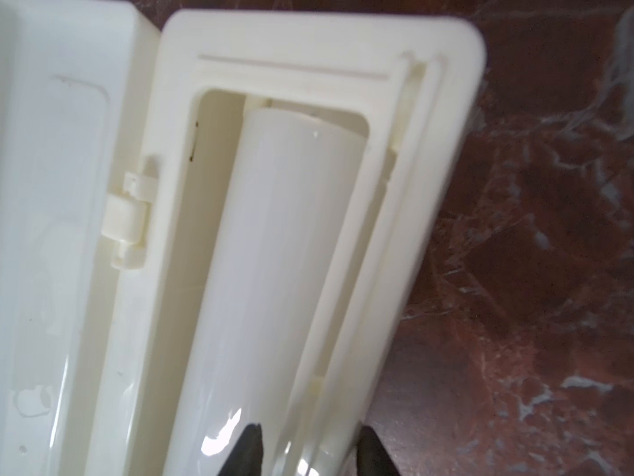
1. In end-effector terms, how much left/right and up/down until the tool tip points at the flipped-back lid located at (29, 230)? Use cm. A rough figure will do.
Shift it 11 centimetres to the left and 5 centimetres up.
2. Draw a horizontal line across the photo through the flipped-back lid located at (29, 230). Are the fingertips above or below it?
In the photo, the fingertips are below the flipped-back lid located at (29, 230).
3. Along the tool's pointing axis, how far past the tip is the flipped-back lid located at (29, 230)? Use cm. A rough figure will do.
4 centimetres more.
